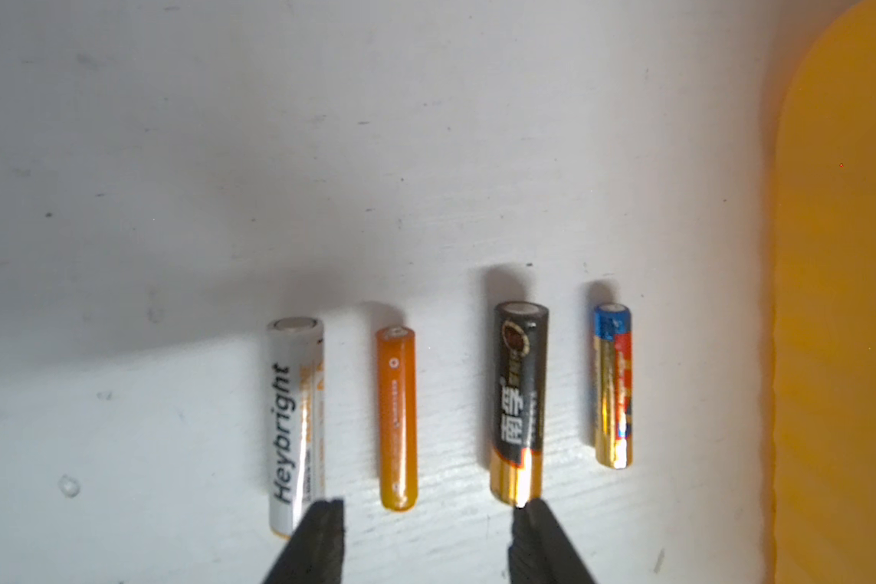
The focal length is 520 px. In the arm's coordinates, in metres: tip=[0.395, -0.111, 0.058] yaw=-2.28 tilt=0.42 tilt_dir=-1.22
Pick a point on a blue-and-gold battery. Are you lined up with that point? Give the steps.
Blue-and-gold battery: at (609, 316)
Spot straight below the gripper: (402, 426)
Offset right in the picture ~ 0.056 m
Offset up in the picture ~ 0.023 m
Picture right, in the arm's axes = (cos(yaw), sin(yaw)) = (cos(-2.28), sin(-2.28)) = (-0.651, -0.759)
Picture up, in the arm's axes = (-sin(yaw), cos(yaw)) = (0.759, -0.651)
Move = offset right * picture right + offset up * picture up = 0.056 * (-0.651, -0.759) + 0.023 * (0.759, -0.651) = (-0.019, -0.057) m
New position = tip + move = (0.395, -0.111) + (-0.019, -0.057) = (0.376, -0.168) m
Length of the move = sqrt((-0.019)**2 + (-0.057)**2) = 0.060 m
Lined up (within 0.02 m)? 0.060 >= 0.02, so no
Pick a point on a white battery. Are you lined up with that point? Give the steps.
White battery: at (293, 338)
Spot straight below the gripper: (402, 426)
Offset right in the picture ~ -0.026 m
Offset up in the picture ~ 0.024 m
Picture right, in the arm's axes = (cos(yaw), sin(yaw)) = (cos(-2.28), sin(-2.28)) = (-0.651, -0.759)
Picture up, in the arm's axes = (-sin(yaw), cos(yaw)) = (0.759, -0.651)
Move = offset right * picture right + offset up * picture up = -0.026 * (-0.651, -0.759) + 0.024 * (0.759, -0.651) = (0.035, 0.004) m
New position = tip + move = (0.395, -0.111) + (0.035, 0.004) = (0.430, -0.107) m
Length of the move = sqrt(0.035**2 + 0.004**2) = 0.035 m
Lined up (within 0.02 m)? 0.035 >= 0.02, so no
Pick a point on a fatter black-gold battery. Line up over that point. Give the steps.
Fatter black-gold battery: at (523, 319)
Spot straight below the gripper: (402, 426)
Offset right in the picture ~ 0.030 m
Offset up in the picture ~ 0.025 m
Picture right, in the arm's axes = (cos(yaw), sin(yaw)) = (cos(-2.28), sin(-2.28)) = (-0.651, -0.759)
Picture up, in the arm's axes = (-sin(yaw), cos(yaw)) = (0.759, -0.651)
Move = offset right * picture right + offset up * picture up = 0.030 * (-0.651, -0.759) + 0.025 * (0.759, -0.651) = (-0.001, -0.039) m
New position = tip + move = (0.395, -0.111) + (-0.001, -0.039) = (0.394, -0.150) m
Length of the move = sqrt((-0.001)**2 + (-0.039)**2) = 0.039 m
Lined up before moving (within 0.02 m)? 0.039 >= 0.02, so no
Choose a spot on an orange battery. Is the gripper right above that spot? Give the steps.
Orange battery: at (395, 341)
Spot straight below the gripper: (402, 426)
Offset right in the picture ~ -0.002 m
Offset up in the picture ~ 0.021 m
Picture right, in the arm's axes = (cos(yaw), sin(yaw)) = (cos(-2.28), sin(-2.28)) = (-0.651, -0.759)
Picture up, in the arm's axes = (-sin(yaw), cos(yaw)) = (0.759, -0.651)
Move = offset right * picture right + offset up * picture up = -0.002 * (-0.651, -0.759) + 0.021 * (0.759, -0.651) = (0.017, -0.012) m
New position = tip + move = (0.395, -0.111) + (0.017, -0.012) = (0.412, -0.123) m
Length of the move = sqrt(0.017**2 + (-0.012)**2) = 0.021 m
Lined up (within 0.02 m)? 0.021 >= 0.02, so no
